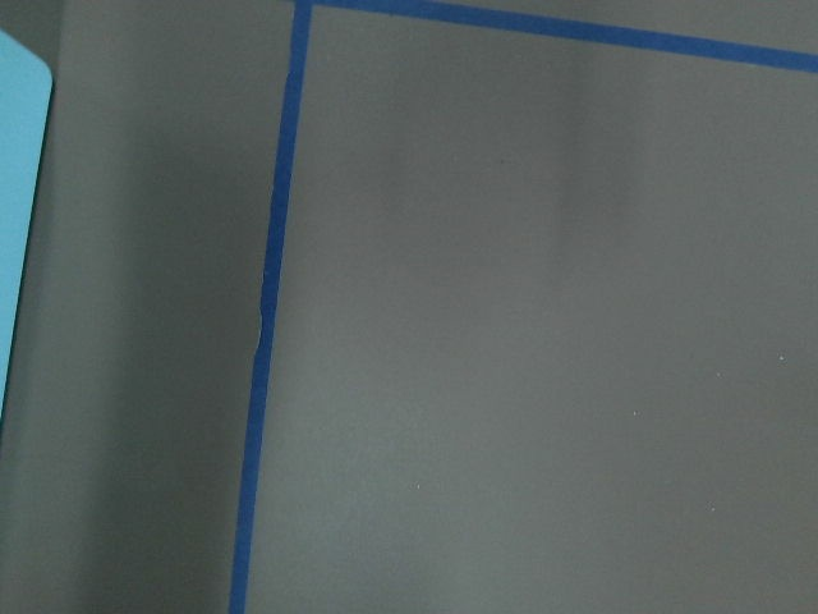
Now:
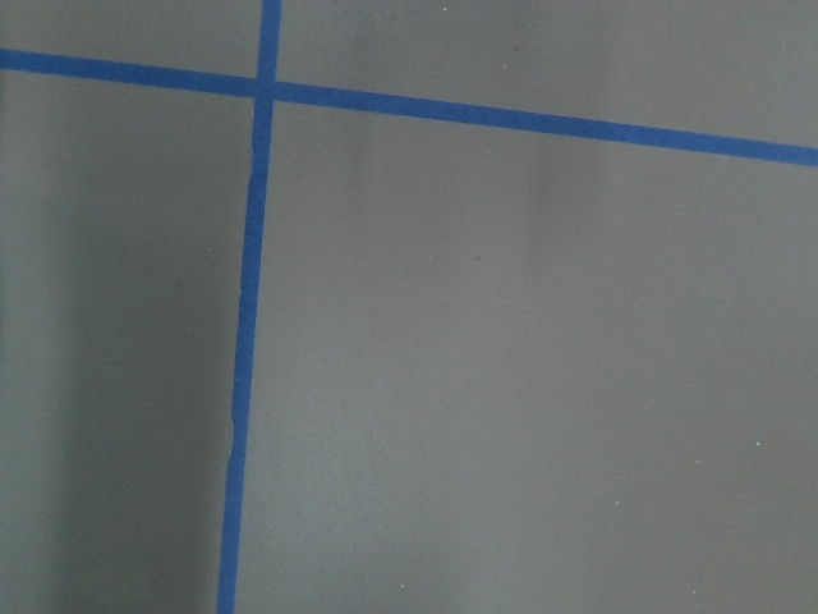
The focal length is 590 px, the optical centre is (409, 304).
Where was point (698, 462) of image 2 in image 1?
[724, 377]
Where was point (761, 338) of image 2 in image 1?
[791, 251]
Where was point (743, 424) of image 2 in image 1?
[771, 339]
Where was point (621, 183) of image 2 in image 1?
[648, 90]
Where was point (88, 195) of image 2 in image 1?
[137, 92]
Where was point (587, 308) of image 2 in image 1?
[612, 215]
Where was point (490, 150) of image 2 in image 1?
[518, 55]
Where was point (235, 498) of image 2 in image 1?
[262, 389]
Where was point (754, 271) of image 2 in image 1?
[784, 183]
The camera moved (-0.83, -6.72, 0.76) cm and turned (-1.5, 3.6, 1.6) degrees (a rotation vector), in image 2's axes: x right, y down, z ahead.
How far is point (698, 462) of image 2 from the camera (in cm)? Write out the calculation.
In image 1: (724, 377)
Lens distortion: small
With the camera's turn undone = (724, 377) rotated by (1.5, -3.6, -1.6) degrees = (679, 351)
Disparity in y = 351 - 462 = -111 px
Pixels from centre = 351 - 304 = 47 px
Depth = (focal length * move down - pixels from centre * move ahead) / disparity = (590 * (-6.72) - 47 * 0.76) / (-111) = (-3964.8 - 35.72) / (-111) = -4000.52 / (-111) = 36.0 cm
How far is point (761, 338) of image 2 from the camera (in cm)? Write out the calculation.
In image 1: (791, 251)
Lens distortion: small
With the camera's turn undone = (791, 251) rotated by (1.5, -3.6, -1.6) degrees = (740, 228)
Disparity in y = 228 - 338 = -110 px
Pixels from centre = 228 - 304 = -76 px
Depth = (focal length * move down - pixels from centre * move ahead) / disparity = (590 * (-6.72) - (-76) * 0.76) / (-110) = (-3964.8 - (-57.76)) / (-110) = -3907.04 / (-110) = 35.5 cm
